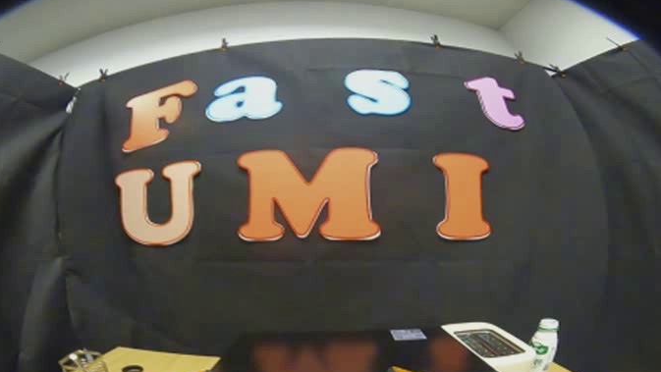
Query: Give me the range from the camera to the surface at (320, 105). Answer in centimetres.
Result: About 94.0 centimetres
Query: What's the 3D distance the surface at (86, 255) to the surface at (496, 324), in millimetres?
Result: About 1349 millimetres
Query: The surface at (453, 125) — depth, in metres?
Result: About 0.919 metres
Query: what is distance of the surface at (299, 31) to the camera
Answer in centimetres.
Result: About 103.9 centimetres
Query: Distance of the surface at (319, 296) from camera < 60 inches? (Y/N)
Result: Y
